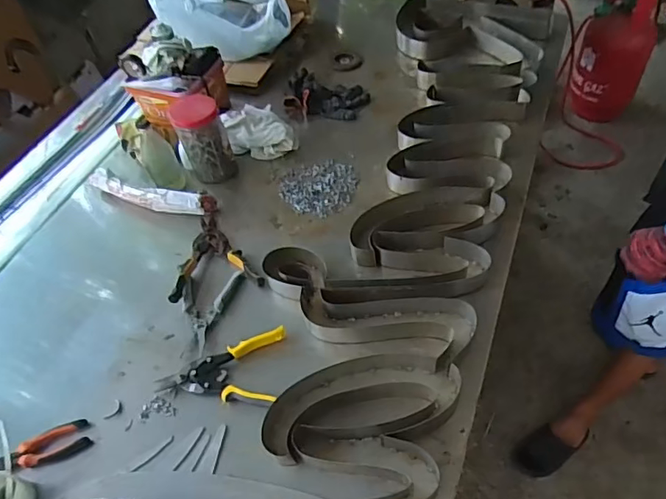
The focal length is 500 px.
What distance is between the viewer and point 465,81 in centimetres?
130.9

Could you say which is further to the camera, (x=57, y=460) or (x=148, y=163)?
(x=148, y=163)

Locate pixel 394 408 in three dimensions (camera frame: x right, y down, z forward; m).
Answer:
(0.102, 0.259, 0.789)

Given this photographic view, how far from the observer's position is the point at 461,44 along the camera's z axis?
1466mm

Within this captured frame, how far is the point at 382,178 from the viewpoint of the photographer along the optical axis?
3.846 ft

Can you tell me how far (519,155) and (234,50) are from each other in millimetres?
809

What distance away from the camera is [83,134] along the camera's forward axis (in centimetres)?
142.0

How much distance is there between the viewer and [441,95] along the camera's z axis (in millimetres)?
1284

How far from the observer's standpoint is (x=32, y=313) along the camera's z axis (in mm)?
1100

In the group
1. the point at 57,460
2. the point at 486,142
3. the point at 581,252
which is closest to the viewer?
the point at 57,460

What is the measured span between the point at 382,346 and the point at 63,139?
1053mm

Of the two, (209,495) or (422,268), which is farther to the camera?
(422,268)

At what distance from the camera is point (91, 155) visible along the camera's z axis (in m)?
1.349

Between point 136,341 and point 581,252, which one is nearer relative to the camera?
point 136,341

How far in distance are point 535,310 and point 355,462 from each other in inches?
49.53

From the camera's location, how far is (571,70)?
2177 millimetres

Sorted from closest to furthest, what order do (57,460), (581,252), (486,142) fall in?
(57,460) < (486,142) < (581,252)

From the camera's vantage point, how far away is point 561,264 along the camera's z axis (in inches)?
72.64

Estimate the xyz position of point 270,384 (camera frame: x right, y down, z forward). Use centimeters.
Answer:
(-10.7, 24.1, 88.6)

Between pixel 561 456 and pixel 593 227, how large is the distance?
0.934m

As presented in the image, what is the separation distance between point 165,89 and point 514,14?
981 millimetres

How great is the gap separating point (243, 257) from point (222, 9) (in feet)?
2.732

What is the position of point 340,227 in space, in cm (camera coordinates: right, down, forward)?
(2.1, -4.5, 109.6)
